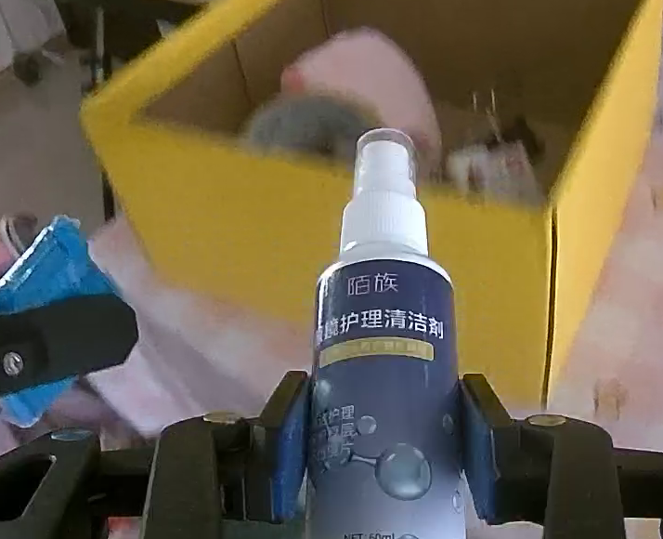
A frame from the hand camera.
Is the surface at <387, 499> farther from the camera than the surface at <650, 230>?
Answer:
no
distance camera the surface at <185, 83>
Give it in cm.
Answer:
37.5 centimeters
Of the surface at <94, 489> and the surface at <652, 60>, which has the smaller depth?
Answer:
the surface at <94, 489>
